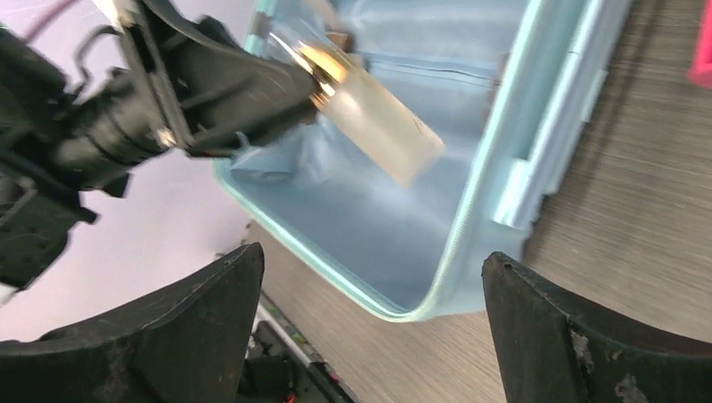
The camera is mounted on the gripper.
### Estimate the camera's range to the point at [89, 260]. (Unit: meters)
0.695 m

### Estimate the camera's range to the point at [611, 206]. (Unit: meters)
0.318 m

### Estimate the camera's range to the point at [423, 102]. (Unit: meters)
0.470 m

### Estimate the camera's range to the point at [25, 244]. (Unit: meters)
0.300 m

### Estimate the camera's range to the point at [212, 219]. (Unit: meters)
0.789 m

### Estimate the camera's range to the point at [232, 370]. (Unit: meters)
0.119 m

